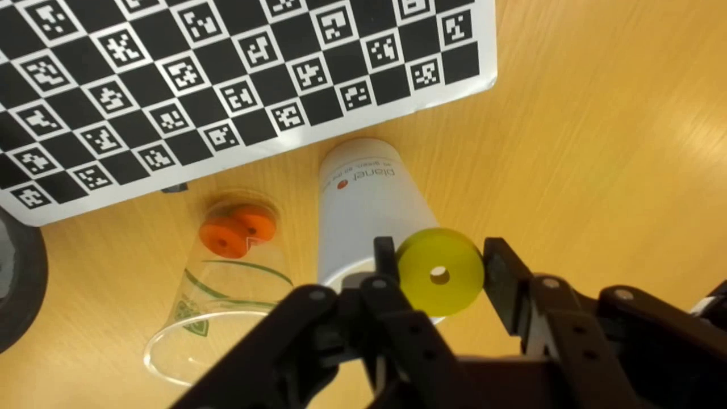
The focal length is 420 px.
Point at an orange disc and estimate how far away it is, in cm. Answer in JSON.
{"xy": [223, 236], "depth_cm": 28.5}
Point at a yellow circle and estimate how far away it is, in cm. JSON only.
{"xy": [440, 293], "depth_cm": 16.7}
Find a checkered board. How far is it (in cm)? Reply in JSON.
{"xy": [162, 90], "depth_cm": 21.2}
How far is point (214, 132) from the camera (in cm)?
23.1
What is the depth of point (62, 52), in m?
0.19
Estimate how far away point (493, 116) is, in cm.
28.1
